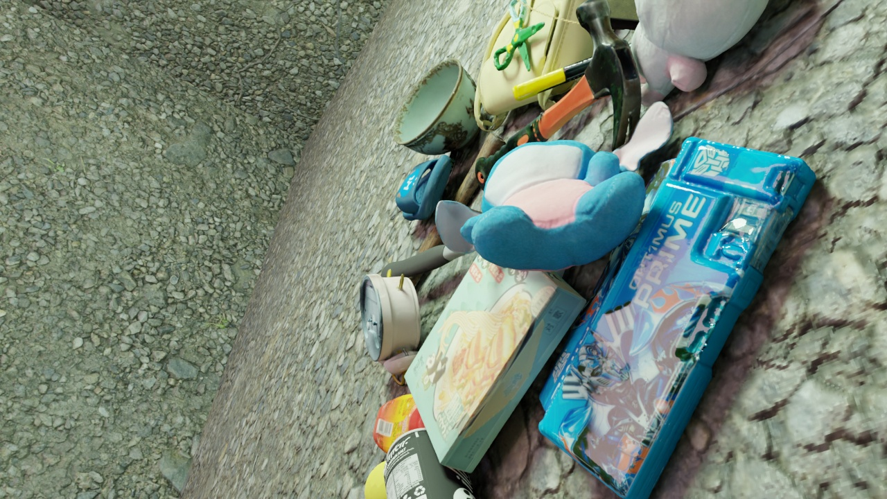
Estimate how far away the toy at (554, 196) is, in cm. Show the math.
Edges: (436, 211), (669, 138)
Real span ≈ 20.3 cm
Span in pixels = √((669 - 436)² + (211 - 138)²) = 244 px
Focal length ≈ 640 px
Depth = focal length × real span / span in pixels = 640 × 20.3 / 244 = 53.2 cm
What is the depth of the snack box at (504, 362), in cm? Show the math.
Edges: (560, 278), (438, 459)
Real span ≈ 21.1 cm
Span in pixels = √((560 - 438)² + (459 - 278)²) = 218 px
Depth = focal length × real span / span in pixels = 640 × 21.1 / 218 = 61.9 cm
